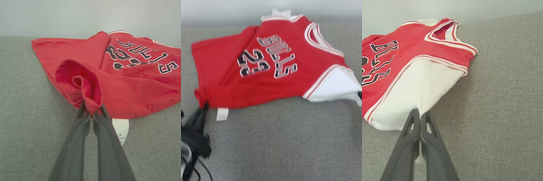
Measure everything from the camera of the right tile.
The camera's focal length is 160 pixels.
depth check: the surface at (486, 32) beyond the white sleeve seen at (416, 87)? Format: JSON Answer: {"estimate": true}
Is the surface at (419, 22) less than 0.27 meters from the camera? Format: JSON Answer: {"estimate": false}
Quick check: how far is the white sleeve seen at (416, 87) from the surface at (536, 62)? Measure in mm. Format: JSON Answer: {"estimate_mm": 151}
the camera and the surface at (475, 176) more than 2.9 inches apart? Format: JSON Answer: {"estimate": true}
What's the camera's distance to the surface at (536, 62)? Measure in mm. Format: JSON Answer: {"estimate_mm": 205}
